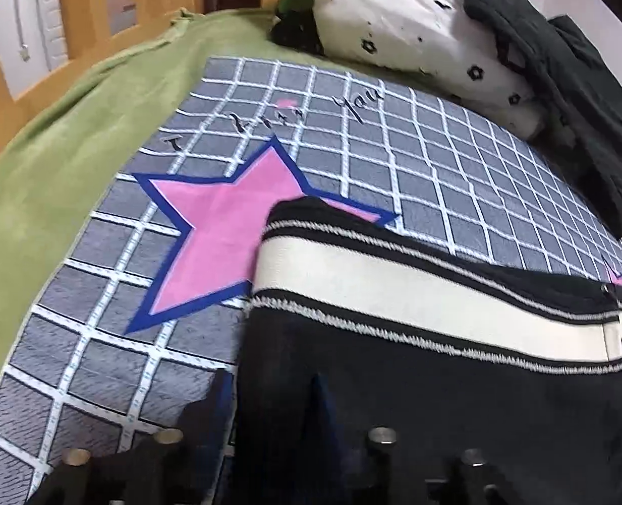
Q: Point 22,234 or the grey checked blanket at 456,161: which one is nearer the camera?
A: Point 22,234.
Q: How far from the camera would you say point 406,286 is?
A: 14.3 centimeters.
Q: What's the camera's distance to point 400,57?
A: 40.3 centimeters.
